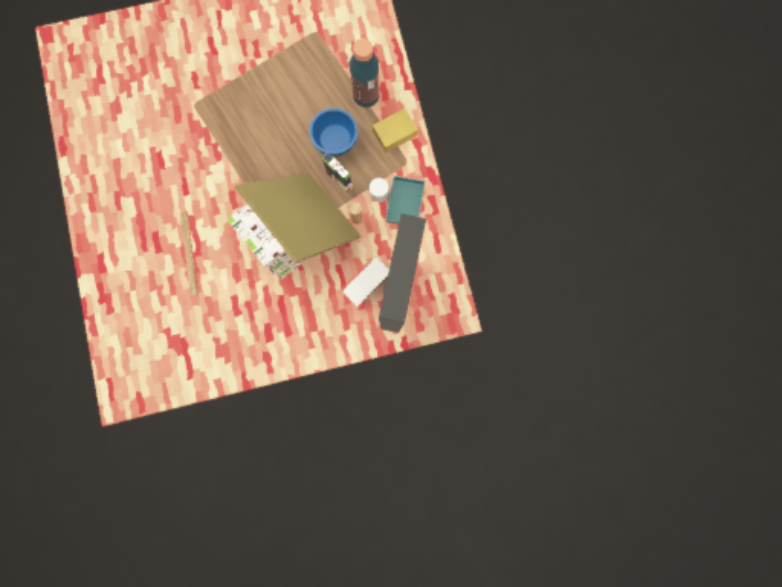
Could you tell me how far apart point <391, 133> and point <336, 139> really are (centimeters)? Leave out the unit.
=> 9.9
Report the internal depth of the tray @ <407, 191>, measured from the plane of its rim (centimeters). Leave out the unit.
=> 1.1
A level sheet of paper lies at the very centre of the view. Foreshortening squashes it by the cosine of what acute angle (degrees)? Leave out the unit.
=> 8
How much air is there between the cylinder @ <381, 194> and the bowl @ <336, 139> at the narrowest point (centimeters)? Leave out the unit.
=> 6.8
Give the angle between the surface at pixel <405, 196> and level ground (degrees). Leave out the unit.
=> 0
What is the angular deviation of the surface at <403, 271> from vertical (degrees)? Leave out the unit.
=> 90
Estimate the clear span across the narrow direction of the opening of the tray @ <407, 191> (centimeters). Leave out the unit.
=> 5.2
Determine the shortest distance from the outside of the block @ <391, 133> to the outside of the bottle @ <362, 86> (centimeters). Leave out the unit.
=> 4.3
